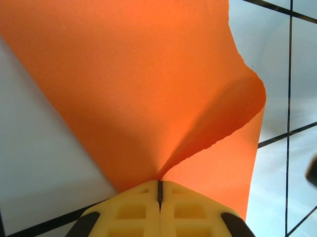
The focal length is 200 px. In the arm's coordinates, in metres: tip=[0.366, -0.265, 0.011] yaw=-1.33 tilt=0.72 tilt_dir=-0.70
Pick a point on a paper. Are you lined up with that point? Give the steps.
Paper: at (148, 74)
Spot straight below the gripper: (157, 189)
Gap right in the picture ≈ -0.005 m
Gap up in the picture ≈ 0.055 m
Picture right, in the arm's axes = (cos(yaw), sin(yaw)) = (cos(-1.33), sin(-1.33)) = (0.238, -0.971)
Picture up, in the arm's axes = (-sin(yaw), cos(yaw)) = (0.971, 0.238)
Move = gap right * picture right + gap up * picture up = -0.005 * (0.238, -0.971) + 0.055 * (0.971, 0.238) = (0.052, 0.018) m
New position = tip + move = (0.366, -0.265) + (0.052, 0.018) = (0.418, -0.247) m
Distance to move = sqrt(0.052^2 + 0.018^2) = 0.055 m
Lined up (within 0.02 m)? 0.055 >= 0.02, so no
